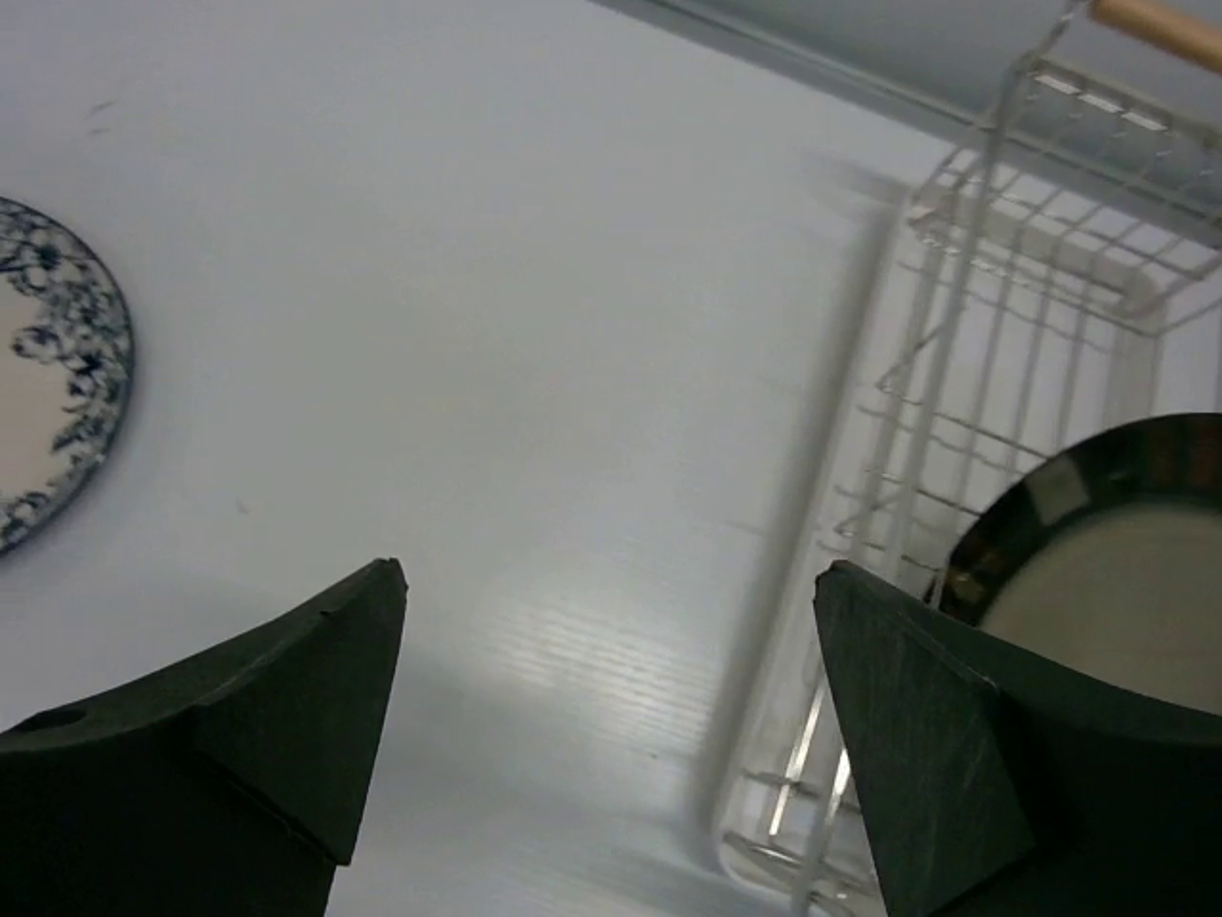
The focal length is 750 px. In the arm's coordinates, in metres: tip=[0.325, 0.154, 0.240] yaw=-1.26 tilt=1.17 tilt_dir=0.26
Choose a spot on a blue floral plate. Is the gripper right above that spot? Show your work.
Blue floral plate: pixel (65, 323)
Where the gripper would land: (561, 659)
Gap right in the picture ≈ -0.273 m
Gap up in the picture ≈ 0.175 m
Picture right, in the arm's axes = (cos(yaw), sin(yaw)) = (cos(-1.26), sin(-1.26)) = (0.306, -0.952)
Picture up, in the arm's axes = (-sin(yaw), cos(yaw)) = (0.952, 0.306)
Move = gap right × picture right + gap up × picture up = -0.273 × (0.306, -0.952) + 0.175 × (0.952, 0.306) = (0.083, 0.313) m
New position = tip + move = (0.325, 0.154) + (0.083, 0.313) = (0.408, 0.467) m
Length of the move = √(0.083² + 0.313²) = 0.324 m
Lined up (within 0.02 m)? 0.324 ≥ 0.02, so no
